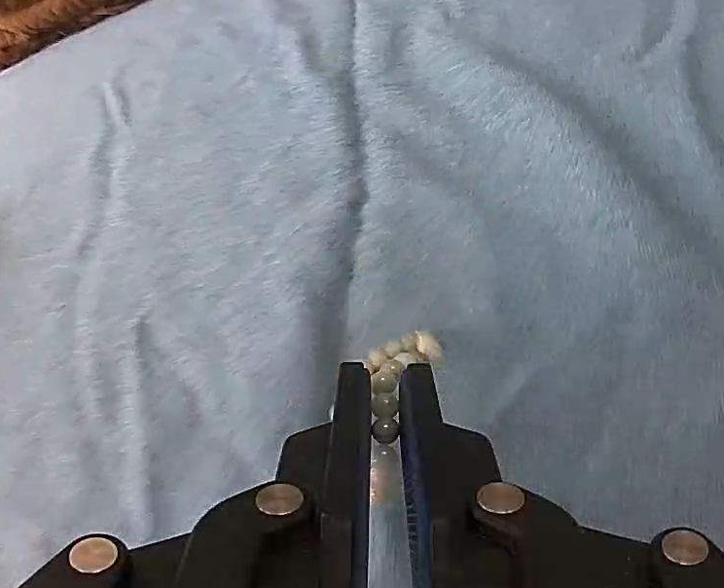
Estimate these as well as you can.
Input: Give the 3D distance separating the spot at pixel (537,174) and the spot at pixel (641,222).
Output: 4.4 cm
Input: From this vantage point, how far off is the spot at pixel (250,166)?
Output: 26.7 cm
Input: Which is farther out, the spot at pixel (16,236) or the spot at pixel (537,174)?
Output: the spot at pixel (16,236)
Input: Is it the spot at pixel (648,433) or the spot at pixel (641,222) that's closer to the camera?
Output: the spot at pixel (648,433)
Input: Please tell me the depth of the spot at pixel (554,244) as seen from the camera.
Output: 18.6 cm
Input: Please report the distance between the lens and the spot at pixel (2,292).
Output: 27.7 cm
